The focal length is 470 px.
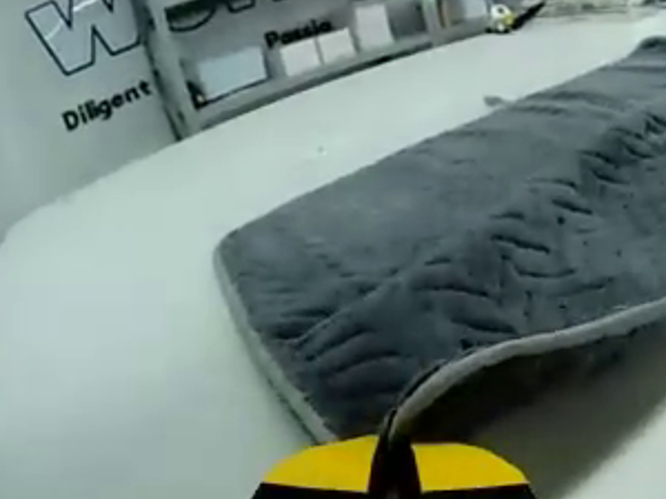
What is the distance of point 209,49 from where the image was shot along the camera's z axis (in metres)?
2.52

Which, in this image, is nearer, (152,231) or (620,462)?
(620,462)

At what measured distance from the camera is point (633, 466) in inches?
4.26

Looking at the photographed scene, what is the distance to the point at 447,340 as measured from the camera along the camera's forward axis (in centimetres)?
18.0

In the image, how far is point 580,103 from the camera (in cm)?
38.8

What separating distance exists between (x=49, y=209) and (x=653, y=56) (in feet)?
3.72

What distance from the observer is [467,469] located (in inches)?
3.61

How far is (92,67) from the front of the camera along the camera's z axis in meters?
2.20

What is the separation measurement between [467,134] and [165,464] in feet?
1.16

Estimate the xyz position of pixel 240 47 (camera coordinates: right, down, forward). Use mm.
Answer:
(-576, -1195, 2604)

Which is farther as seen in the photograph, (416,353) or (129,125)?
(129,125)

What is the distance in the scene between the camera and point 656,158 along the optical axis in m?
0.25

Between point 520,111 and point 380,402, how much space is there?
35.9 cm

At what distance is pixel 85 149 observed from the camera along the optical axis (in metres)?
2.29

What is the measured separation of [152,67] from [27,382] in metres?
2.51

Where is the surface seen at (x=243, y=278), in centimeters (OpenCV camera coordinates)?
(-5.5, 1.8, 28.6)

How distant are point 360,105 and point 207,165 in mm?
261

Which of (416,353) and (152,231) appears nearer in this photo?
(416,353)

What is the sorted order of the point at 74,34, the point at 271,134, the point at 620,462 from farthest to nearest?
1. the point at 74,34
2. the point at 271,134
3. the point at 620,462

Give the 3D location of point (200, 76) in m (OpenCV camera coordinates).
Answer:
(-0.691, -0.869, 2.227)

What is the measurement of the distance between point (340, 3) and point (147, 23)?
1.28 metres

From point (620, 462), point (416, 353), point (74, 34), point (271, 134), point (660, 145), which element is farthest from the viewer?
point (74, 34)

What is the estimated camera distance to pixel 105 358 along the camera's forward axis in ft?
0.86
